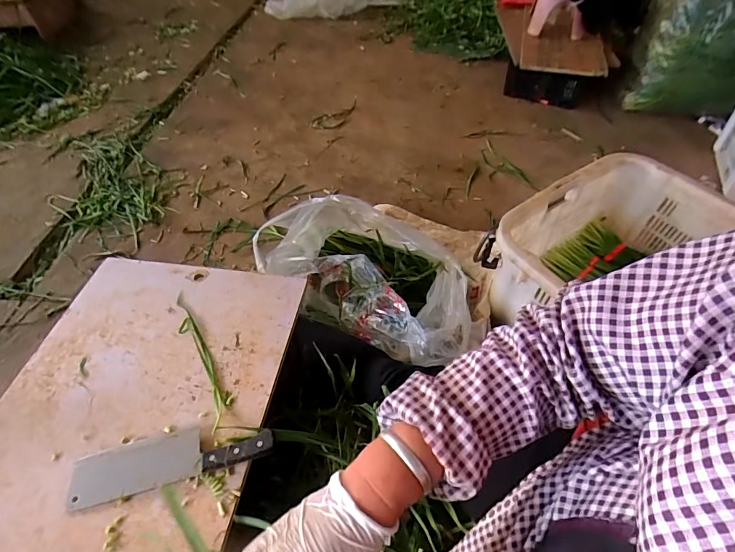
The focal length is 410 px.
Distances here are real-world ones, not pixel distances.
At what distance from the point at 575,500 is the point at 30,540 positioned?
0.631 meters

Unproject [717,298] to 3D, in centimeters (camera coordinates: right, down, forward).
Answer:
(20.7, 1.4, 24.2)

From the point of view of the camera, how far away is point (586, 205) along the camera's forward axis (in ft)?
3.456

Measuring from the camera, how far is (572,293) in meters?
0.343

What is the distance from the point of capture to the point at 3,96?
2.039 meters

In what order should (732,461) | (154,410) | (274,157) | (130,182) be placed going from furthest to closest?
(274,157), (130,182), (154,410), (732,461)

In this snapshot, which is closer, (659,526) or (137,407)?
(659,526)

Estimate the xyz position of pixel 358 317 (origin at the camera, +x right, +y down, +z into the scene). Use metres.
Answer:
(-0.019, 0.088, 0.873)

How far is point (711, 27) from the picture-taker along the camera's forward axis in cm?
172.7

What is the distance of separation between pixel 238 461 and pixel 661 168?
1.086m

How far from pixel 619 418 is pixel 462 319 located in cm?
53.5

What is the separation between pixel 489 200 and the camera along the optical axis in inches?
59.80

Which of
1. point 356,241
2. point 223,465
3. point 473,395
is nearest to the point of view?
point 473,395

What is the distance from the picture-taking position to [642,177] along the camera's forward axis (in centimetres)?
104.1

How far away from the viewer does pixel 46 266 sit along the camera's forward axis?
131.3 cm

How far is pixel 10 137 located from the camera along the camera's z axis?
6.178 ft

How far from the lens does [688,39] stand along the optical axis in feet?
5.826

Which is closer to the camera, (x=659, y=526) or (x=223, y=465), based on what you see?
(x=659, y=526)

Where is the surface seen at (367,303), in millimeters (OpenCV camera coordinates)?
(-1, 57, 858)

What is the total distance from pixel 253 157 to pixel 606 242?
137.5 centimetres

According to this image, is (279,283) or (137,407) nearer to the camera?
(137,407)

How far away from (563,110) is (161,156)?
2063 millimetres

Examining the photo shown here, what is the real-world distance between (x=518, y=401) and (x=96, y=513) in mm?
544
